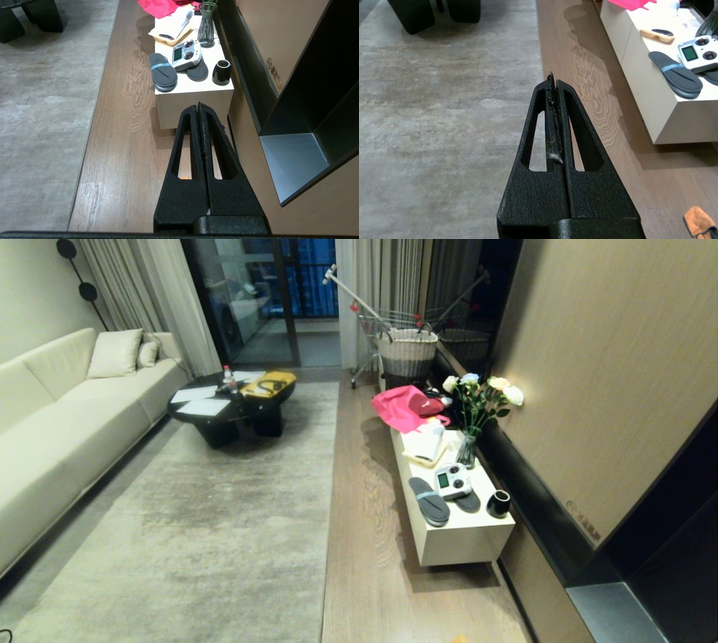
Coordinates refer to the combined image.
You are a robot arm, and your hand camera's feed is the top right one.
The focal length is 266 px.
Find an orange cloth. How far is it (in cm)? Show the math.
Pixel: (699, 223)
Opposite edges: (688, 231), (713, 220)
Apparent span = √((713 - 688)² + (231 - 220)²) = 27 px
True span ≈ 10.3 cm
Distance from the camera = focal length · true span / apparent span = 266 · 10.3 / 27 = 101.5 cm
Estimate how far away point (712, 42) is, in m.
1.100
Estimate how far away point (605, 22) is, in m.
1.913
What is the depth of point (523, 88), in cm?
163.8
